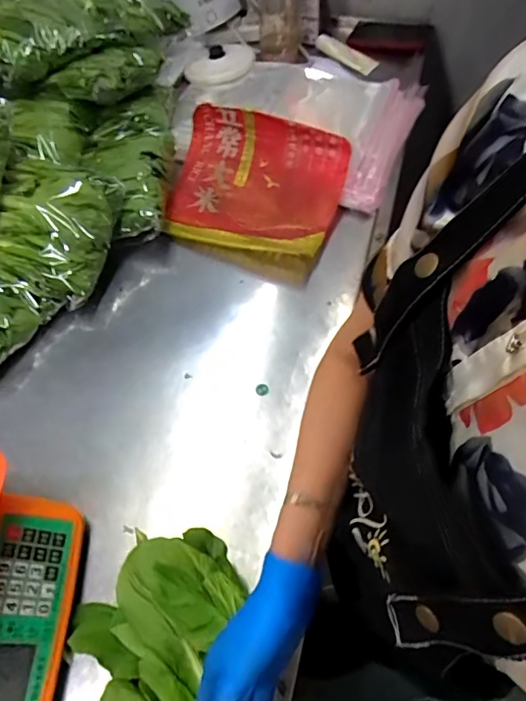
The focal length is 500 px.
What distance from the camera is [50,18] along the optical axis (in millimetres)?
942

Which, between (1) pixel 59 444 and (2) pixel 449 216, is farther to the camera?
(1) pixel 59 444

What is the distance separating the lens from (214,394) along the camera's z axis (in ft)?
2.190

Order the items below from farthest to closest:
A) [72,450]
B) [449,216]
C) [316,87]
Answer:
[316,87] > [72,450] > [449,216]

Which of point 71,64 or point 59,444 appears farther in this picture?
point 71,64

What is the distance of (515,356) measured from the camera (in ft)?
0.773

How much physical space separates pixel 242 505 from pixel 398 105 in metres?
0.725

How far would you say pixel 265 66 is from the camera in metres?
1.014

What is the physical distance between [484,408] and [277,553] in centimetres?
23.1

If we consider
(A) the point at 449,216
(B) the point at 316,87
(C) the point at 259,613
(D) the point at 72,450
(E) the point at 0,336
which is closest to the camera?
(A) the point at 449,216

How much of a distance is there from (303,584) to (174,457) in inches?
11.10

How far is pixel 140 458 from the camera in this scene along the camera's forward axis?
0.629 meters

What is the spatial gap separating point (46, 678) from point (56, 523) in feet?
0.471

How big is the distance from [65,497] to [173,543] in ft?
0.495

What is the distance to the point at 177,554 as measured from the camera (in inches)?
20.55

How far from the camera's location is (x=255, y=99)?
1.091 metres

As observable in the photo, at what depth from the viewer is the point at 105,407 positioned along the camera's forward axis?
26.35 inches

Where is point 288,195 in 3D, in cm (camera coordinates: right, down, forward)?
(4.2, -25.4, 82.0)

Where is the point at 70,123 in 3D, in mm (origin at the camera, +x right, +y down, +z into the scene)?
(-338, -399, 878)

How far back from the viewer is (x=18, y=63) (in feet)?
2.779

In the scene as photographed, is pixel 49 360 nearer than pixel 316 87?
Yes

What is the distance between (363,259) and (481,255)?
49.2 cm

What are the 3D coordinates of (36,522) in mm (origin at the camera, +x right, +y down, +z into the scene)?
(-241, 183, 533)
